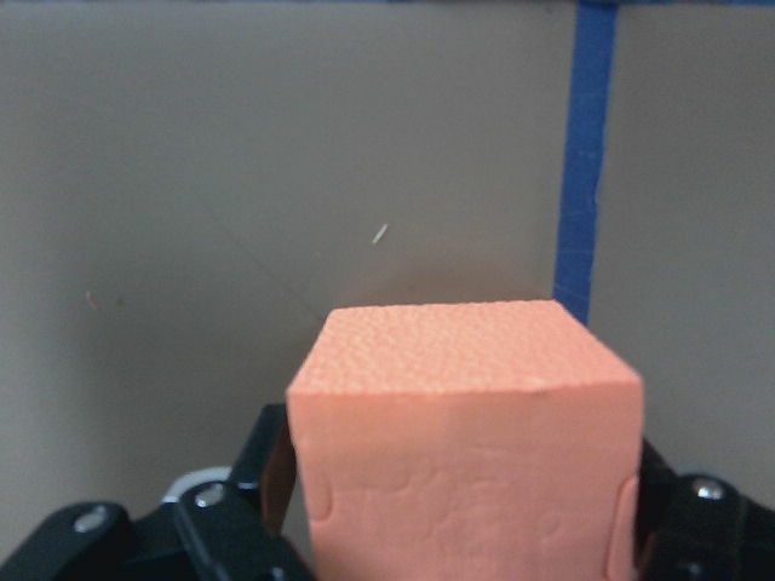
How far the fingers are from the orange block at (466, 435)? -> about 2.6in
